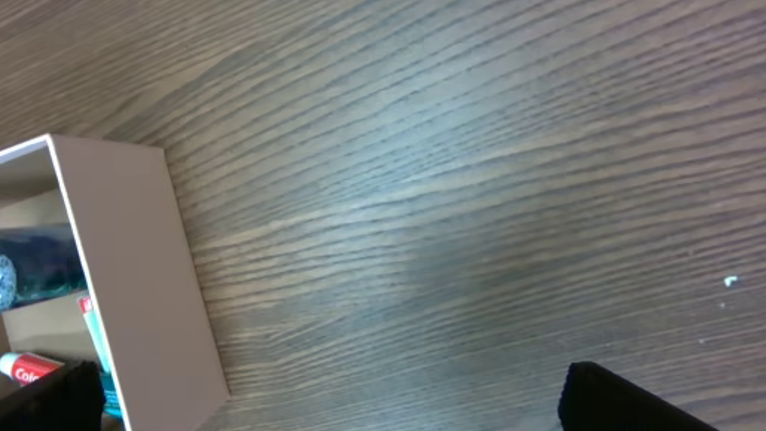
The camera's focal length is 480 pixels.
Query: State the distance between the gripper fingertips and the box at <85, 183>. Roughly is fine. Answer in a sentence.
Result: Measured from the fingertips, the box at <85, 183> is 0.22 m away.
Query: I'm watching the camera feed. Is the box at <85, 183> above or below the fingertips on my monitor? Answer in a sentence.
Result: The box at <85, 183> appears above the fingertips in the image.
